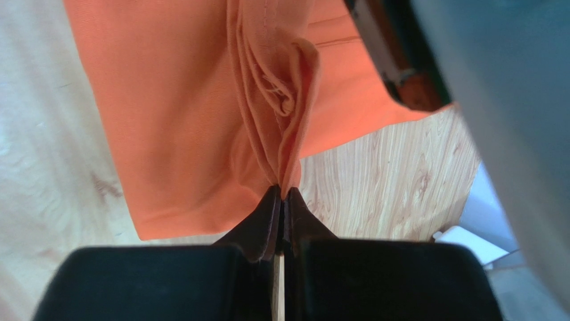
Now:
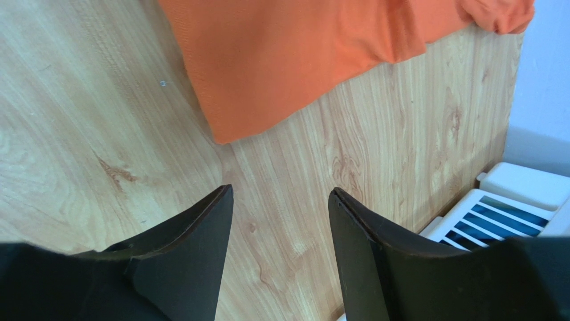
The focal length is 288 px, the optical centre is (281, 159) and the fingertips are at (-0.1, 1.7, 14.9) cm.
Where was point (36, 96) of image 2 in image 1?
[47, 109]
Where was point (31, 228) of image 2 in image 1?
[8, 226]
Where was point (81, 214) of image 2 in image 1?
[60, 220]
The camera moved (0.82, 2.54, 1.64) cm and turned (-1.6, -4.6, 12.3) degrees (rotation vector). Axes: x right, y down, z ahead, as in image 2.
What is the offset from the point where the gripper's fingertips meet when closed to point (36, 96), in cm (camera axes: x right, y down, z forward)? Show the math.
In image 1: (47, 109)
Lens distortion: small
With the camera's turn undone = (47, 109) rotated by (1.6, 4.6, -12.3) degrees = (77, 150)
Shift in y = 150 - 96 = 54 px
Pixels from centre = 150 - 159 = -9 px
Depth = (focal length × move down - pixels from centre × move ahead) / shift = (288 × 2.54 - (-9) × 1.64) / 54 = (731.52 - (-14.76)) / 54 = 746.28 / 54 = 13.8 cm
Right of the camera ≈ -11.9 cm
Down from the camera ≈ -3.0 cm
Offset = (right, down, depth) - fingertips = (-11.9, -3.0, 13.8) - (-0.1, 1.7, 14.9) = (-11.8, -4.7, -1.1) cm
Would the fingertips close on that exact spot? no
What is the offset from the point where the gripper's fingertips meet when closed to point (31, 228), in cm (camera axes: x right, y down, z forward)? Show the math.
In image 1: (8, 226)
Lens distortion: small
With the camera's turn undone = (8, 226) rotated by (1.6, 4.6, -12.3) degrees = (68, 264)
Shift in x = 68 - 31 = 37 px
Pixels from centre = 68 - 281 = -213 px
Depth = (focal length × move right - pixels from centre × move ahead) / shift = (288 × 0.82 - (-213) × 1.64) / 37 = (236.16 - (-349.32)) / 37 = 585.48 / 37 = 15.8 cm
Right of the camera ≈ -13.9 cm
Down from the camera ≈ 3.8 cm
Offset = (right, down, depth) - fingertips = (-13.9, 3.8, 15.8) - (-0.1, 1.7, 14.9) = (-13.8, 2.1, 0.9) cm
Would the fingertips close on that exact spot? no
